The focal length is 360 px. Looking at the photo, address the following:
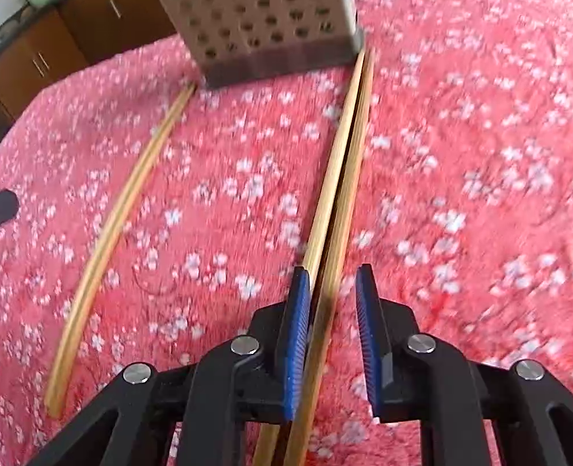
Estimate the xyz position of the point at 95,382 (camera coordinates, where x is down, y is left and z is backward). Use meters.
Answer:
(0.080, 0.100, -0.154)

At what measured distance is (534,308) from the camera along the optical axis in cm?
10.9

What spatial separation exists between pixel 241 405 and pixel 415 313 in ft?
0.269

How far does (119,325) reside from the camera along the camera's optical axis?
169mm

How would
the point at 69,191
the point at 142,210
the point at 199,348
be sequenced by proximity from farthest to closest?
the point at 69,191, the point at 142,210, the point at 199,348

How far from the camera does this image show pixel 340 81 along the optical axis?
219 mm

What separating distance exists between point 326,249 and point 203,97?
178mm

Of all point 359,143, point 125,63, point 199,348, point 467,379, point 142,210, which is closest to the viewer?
point 467,379

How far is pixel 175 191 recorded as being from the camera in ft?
0.685

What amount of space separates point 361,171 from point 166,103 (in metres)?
0.195

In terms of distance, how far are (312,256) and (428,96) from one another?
121 mm

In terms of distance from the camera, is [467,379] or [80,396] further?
[80,396]

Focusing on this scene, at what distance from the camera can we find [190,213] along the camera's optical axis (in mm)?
194

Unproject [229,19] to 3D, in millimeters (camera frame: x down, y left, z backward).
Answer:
(-143, 43, -209)

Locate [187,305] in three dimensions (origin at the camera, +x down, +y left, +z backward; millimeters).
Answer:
(35, 47, -162)

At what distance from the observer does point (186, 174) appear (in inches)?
8.43

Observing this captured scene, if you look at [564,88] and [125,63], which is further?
[125,63]

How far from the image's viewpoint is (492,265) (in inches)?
4.90

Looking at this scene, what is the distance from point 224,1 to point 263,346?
0.701ft

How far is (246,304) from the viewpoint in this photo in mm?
153

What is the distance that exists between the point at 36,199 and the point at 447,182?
33.6cm

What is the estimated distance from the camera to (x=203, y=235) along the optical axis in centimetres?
18.1

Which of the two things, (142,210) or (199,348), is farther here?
(142,210)
